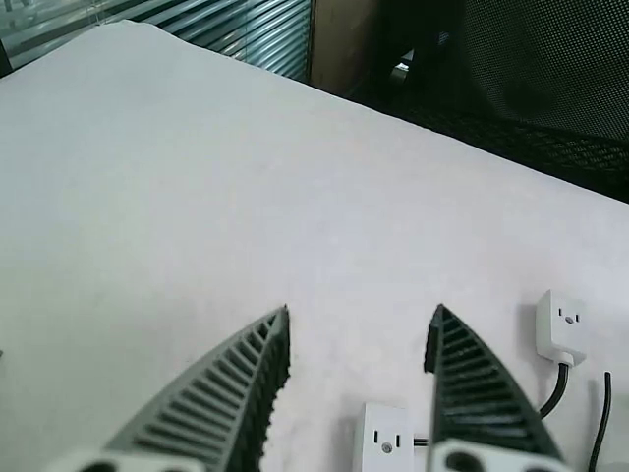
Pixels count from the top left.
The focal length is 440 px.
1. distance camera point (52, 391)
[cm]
26.2 cm.
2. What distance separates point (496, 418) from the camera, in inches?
3.2 in.
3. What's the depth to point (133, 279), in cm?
32.2 cm.
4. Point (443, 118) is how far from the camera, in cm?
64.3 cm.
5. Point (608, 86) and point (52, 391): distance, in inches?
23.6 in.
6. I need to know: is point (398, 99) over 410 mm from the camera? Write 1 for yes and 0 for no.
1
